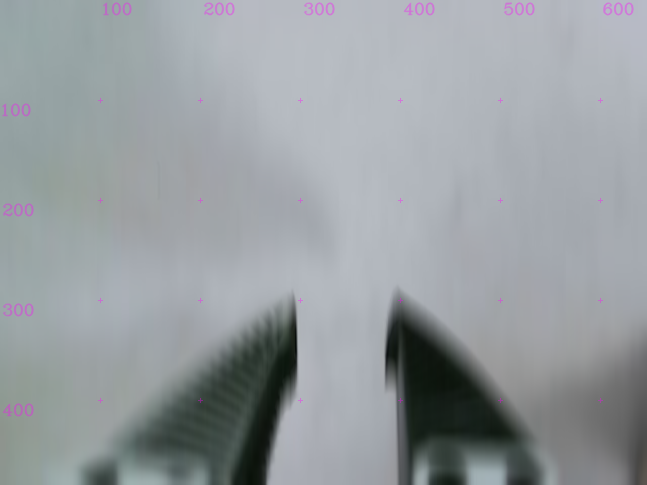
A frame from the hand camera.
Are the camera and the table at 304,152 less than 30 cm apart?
yes
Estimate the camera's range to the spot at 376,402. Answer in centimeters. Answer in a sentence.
It's about 15.2 cm away.
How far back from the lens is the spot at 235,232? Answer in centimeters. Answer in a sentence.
That's 14.1 cm.
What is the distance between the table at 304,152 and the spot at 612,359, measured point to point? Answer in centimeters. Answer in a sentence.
The distance is about 12.5 cm.
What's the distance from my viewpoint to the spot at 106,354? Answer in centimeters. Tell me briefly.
Close to 14.6 cm.
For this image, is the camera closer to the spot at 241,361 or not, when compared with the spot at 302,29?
yes
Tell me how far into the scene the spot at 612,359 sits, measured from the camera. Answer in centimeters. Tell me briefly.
Estimated at 15.7 cm.
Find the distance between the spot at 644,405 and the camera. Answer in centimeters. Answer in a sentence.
I'd say 16.0 cm.
